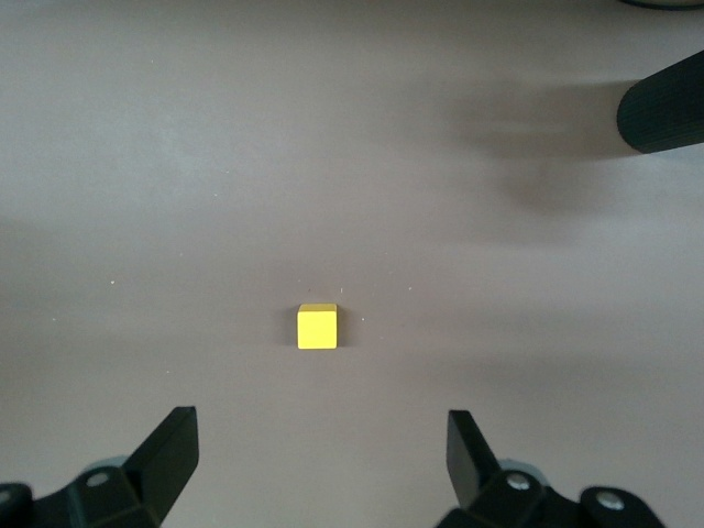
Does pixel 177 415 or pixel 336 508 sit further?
pixel 336 508

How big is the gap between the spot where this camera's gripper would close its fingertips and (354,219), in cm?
43.1

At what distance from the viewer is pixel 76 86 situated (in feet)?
1.837

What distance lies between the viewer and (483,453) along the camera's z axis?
11.7 centimetres

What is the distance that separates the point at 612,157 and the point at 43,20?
768mm

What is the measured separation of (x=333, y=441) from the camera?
0.618 meters

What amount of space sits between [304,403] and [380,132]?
1.284ft

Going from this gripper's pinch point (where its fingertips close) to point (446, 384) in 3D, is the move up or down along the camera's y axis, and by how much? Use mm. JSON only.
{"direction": "down", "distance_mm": 109}

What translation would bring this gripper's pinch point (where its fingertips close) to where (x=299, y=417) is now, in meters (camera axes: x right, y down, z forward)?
(-0.069, 0.159, 0.450)

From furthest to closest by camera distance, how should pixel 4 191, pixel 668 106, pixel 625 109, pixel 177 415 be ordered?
pixel 4 191
pixel 625 109
pixel 668 106
pixel 177 415

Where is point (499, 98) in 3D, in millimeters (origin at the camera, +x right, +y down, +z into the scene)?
(190, -219, 555)

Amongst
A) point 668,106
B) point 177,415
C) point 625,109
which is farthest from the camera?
point 625,109

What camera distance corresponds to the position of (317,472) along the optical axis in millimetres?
624

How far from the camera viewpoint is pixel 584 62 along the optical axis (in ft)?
1.797

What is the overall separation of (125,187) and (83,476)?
1.813 feet

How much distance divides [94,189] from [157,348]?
9.26 inches

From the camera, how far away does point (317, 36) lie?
549 millimetres

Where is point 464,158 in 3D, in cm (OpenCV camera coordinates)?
(14.6, -14.2, 56.5)

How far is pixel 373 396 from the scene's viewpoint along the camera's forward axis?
60.8cm

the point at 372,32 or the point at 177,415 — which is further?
the point at 372,32

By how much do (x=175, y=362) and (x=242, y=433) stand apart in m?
0.142

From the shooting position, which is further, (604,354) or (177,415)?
(604,354)

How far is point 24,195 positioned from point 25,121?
0.098 metres

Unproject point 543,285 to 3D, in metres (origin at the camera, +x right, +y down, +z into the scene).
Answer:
(0.261, 0.027, 0.585)

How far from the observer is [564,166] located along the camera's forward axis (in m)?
0.564

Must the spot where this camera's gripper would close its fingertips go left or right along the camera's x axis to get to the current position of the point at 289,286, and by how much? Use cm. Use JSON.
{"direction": "left", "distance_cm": 7.9}

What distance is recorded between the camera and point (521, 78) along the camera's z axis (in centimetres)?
55.1
